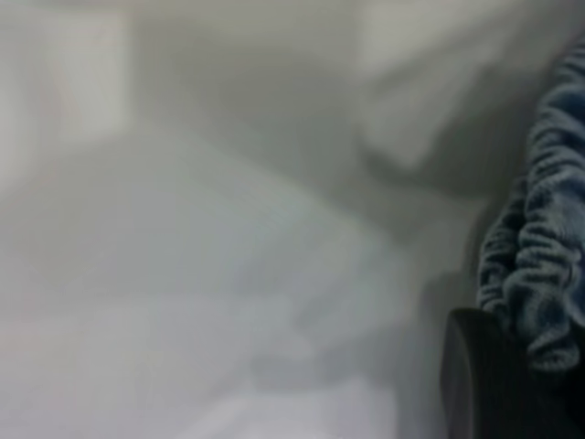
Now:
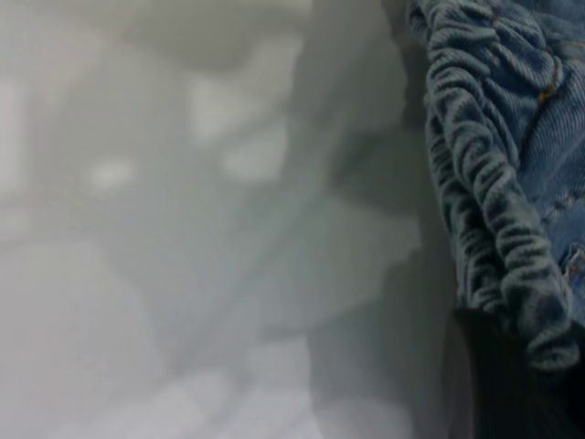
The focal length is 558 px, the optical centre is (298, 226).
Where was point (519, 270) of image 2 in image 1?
moved
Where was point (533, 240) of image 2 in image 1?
moved
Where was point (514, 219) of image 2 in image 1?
moved
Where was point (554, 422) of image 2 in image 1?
on the gripper
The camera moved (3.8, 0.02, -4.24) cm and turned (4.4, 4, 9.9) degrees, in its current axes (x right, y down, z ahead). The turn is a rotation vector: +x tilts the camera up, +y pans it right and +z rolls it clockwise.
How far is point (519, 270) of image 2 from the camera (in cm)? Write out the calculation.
In image 1: it moved, so can't triangulate
Depth ≈ 12.0 cm
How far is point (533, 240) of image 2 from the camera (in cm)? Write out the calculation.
In image 1: it moved, so can't triangulate
Depth ≈ 12.2 cm
